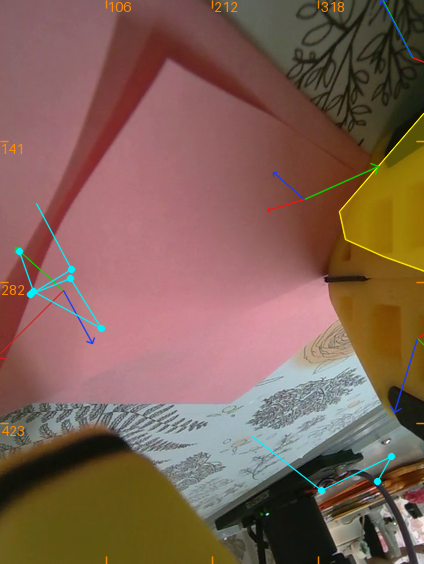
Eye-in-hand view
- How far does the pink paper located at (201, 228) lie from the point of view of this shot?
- Roughly 68 millimeters.
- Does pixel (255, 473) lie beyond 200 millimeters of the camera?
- Yes.
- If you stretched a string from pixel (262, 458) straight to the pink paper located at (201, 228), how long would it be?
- Roughly 218 millimeters.
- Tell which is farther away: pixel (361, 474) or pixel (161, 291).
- Pixel (361, 474).
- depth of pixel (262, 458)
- Roughly 239 millimeters.
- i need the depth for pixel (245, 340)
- Roughly 107 millimeters.
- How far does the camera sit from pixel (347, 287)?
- Roughly 78 millimeters.
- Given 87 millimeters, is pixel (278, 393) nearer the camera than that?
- No.
